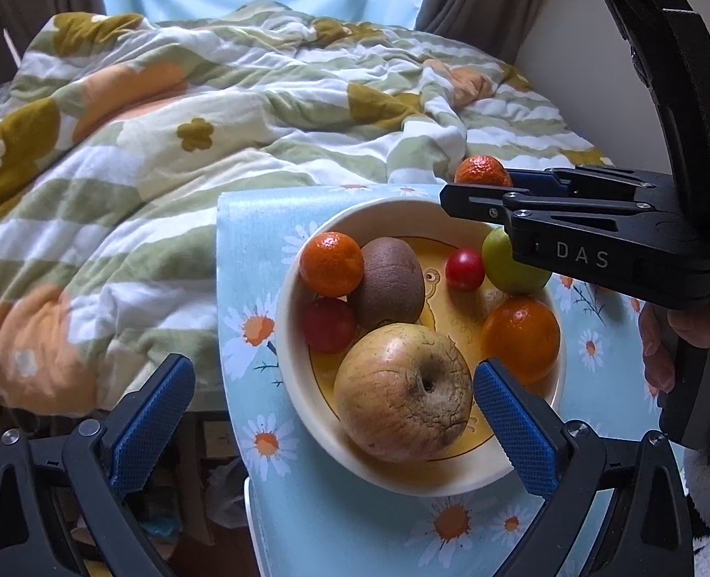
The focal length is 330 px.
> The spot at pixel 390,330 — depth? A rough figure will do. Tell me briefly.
The spot at pixel 390,330 sits 16 centimetres from the camera.
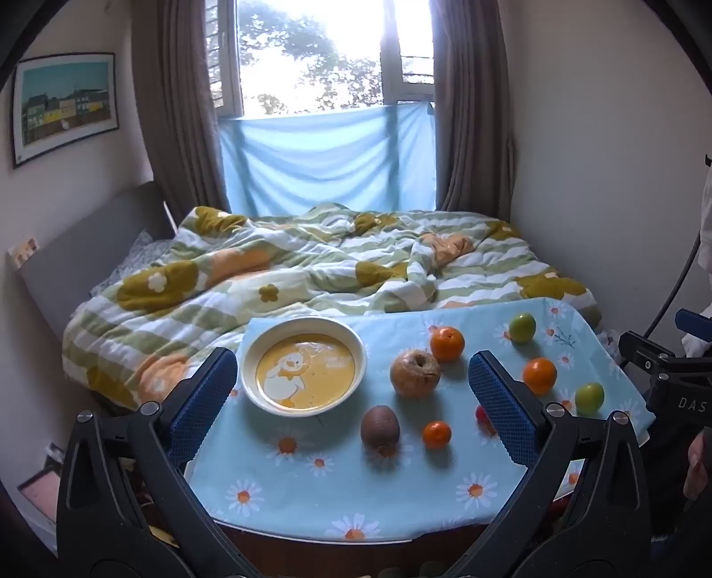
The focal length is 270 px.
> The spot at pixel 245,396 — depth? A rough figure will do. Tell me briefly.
The spot at pixel 245,396 sits 38 centimetres from the camera.
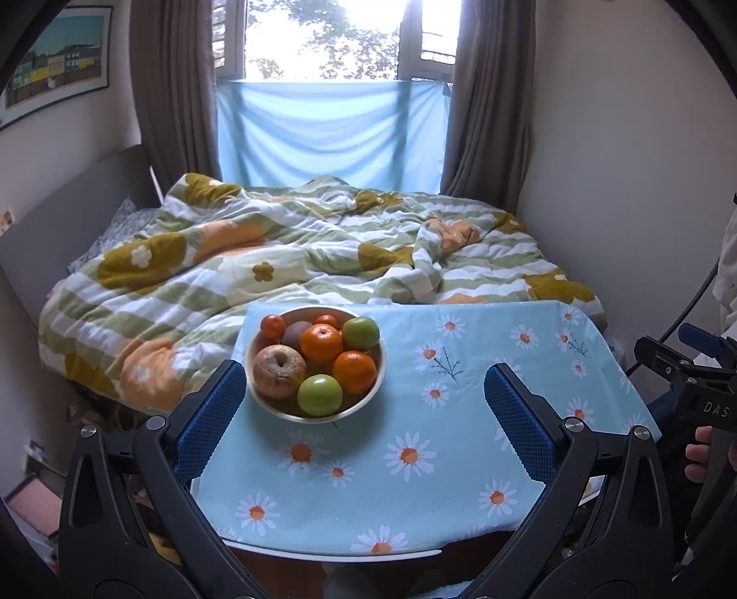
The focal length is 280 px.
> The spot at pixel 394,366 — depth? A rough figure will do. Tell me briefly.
The spot at pixel 394,366 sits 41 centimetres from the camera.
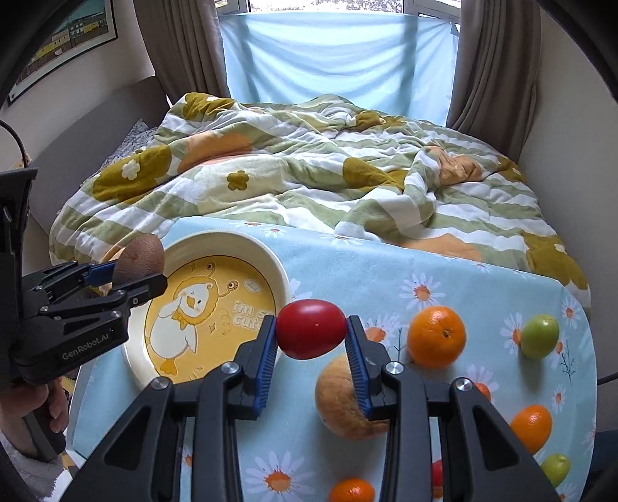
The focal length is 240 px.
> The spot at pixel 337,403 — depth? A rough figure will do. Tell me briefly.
The spot at pixel 337,403 sits 14 centimetres from the camera.
